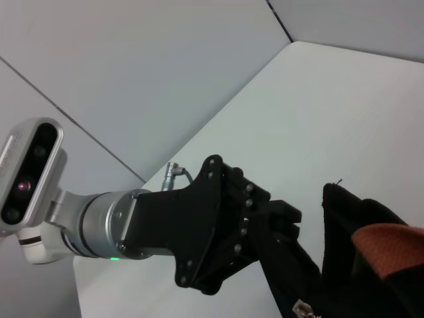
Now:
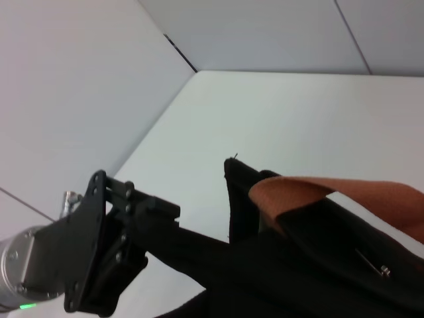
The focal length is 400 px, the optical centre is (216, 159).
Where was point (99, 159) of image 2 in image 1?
[182, 120]
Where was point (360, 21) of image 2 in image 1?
out of view
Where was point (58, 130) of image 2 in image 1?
[148, 87]
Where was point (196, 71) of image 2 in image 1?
[292, 40]
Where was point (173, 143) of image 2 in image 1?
[256, 115]
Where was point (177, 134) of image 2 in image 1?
[262, 107]
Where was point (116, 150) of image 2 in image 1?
[199, 113]
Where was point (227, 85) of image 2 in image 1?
[324, 61]
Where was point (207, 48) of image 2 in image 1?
[309, 18]
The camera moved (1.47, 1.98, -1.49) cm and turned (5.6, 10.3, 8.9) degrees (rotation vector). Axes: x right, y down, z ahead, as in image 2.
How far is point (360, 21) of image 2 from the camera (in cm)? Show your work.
In image 1: out of view, so can't triangulate
Depth ≈ 44.9 cm
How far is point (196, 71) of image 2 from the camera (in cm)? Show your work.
In image 1: (292, 40)
Lens distortion: small
Corrected for the turn = (292, 40) rotated by (-5.6, -10.3, -8.9) degrees = (203, 78)
Disparity in x = 203 − 196 = 7 px, too small to triangulate
Depth ≈ 85.2 cm
